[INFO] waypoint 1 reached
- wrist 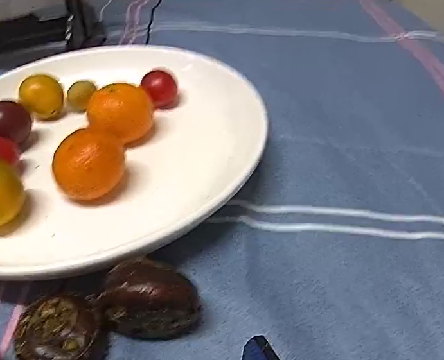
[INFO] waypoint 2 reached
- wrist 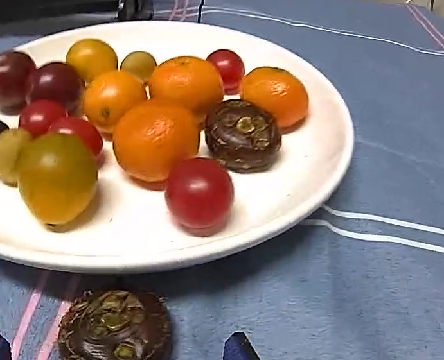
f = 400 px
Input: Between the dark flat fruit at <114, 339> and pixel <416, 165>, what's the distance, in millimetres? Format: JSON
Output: {"result_mm": 219}
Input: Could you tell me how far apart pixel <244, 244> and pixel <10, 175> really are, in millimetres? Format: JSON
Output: {"result_mm": 129}
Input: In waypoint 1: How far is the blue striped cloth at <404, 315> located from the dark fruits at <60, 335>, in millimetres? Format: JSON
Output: {"result_mm": 162}
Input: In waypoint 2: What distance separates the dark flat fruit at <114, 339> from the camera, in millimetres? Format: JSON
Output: {"result_mm": 124}
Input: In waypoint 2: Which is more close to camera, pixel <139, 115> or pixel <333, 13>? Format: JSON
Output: {"result": "pixel <139, 115>"}
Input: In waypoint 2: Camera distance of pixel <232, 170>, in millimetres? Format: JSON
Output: {"result_mm": 217}
